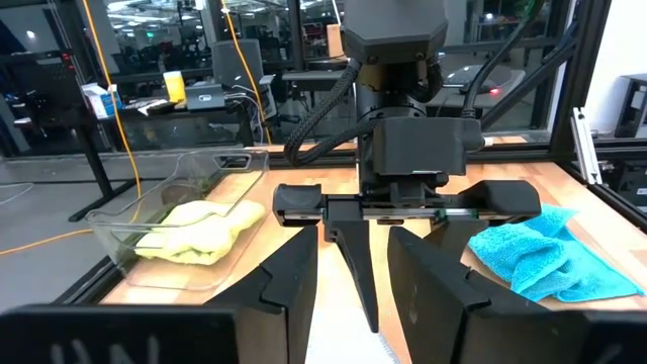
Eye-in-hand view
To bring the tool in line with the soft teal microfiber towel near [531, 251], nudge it right.
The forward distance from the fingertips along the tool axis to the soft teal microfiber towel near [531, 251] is 9 in.
